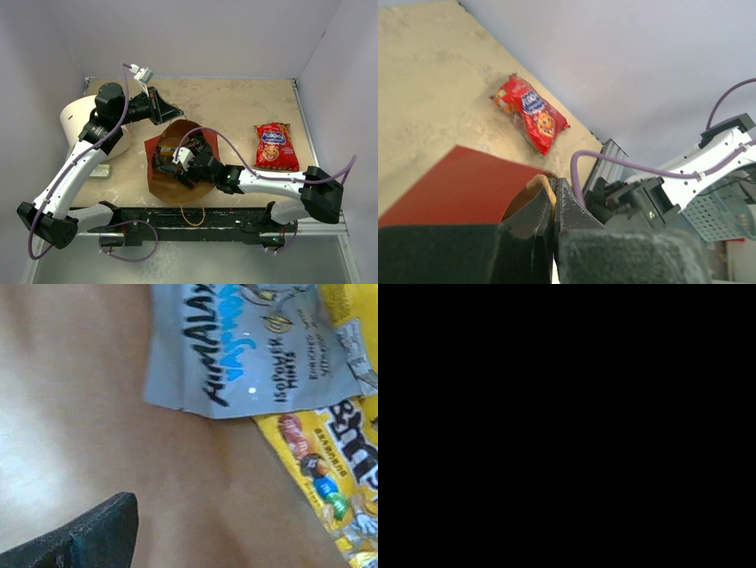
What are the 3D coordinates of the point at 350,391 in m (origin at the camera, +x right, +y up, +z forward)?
(0.087, 0.019, 0.242)

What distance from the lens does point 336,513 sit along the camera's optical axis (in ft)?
0.76

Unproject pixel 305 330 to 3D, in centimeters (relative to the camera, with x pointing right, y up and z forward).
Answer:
(6.4, 5.2, 24.9)

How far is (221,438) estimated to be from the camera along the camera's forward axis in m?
0.24

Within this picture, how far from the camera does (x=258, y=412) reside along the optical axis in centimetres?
23.7

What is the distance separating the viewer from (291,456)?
0.774ft

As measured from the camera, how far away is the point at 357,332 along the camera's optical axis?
0.24 m

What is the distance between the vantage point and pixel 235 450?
244 mm

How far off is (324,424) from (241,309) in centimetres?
7.7

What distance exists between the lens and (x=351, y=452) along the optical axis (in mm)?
236

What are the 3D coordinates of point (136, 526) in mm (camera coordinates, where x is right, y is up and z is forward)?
(-17, -33, 153)

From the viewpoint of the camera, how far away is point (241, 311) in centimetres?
25.1

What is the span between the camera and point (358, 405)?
0.797 ft
